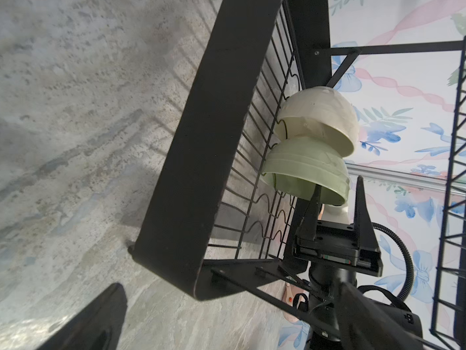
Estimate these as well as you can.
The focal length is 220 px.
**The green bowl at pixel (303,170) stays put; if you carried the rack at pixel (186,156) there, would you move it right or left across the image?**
right

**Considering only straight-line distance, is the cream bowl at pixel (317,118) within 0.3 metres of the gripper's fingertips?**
yes

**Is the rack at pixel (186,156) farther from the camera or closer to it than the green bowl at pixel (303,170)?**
closer

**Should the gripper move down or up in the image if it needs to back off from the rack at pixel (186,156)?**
down

